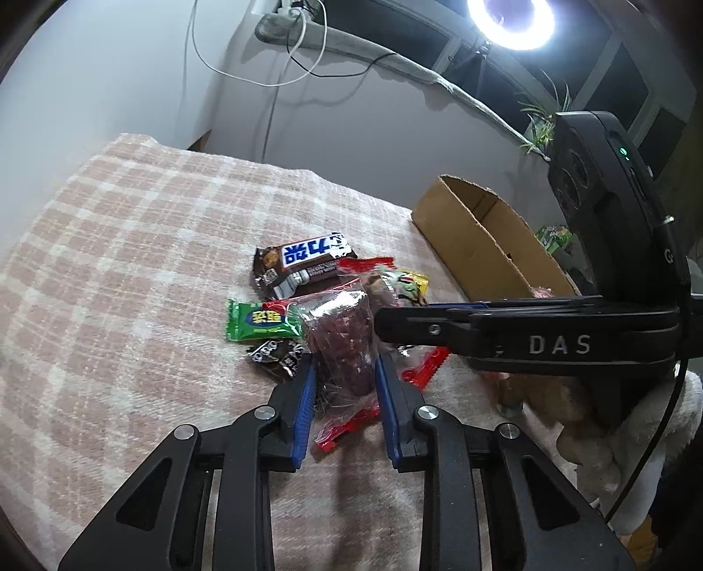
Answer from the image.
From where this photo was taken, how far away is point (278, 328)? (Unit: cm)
approx. 14.0 cm
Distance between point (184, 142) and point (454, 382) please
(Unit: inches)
approx. 23.4 in
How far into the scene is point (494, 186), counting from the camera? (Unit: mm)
approx. 680 mm
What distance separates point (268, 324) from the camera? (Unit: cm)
approx. 14.0 cm
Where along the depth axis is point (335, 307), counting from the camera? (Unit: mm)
approx. 115 mm
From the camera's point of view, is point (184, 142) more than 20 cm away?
yes
